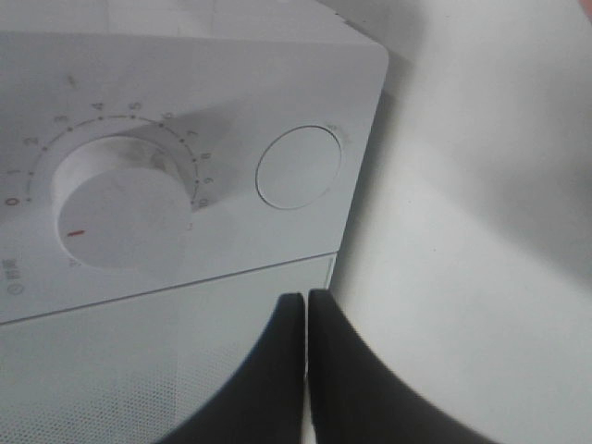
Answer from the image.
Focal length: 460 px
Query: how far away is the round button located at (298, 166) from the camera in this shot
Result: 6.6 in
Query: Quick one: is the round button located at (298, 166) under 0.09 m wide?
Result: yes
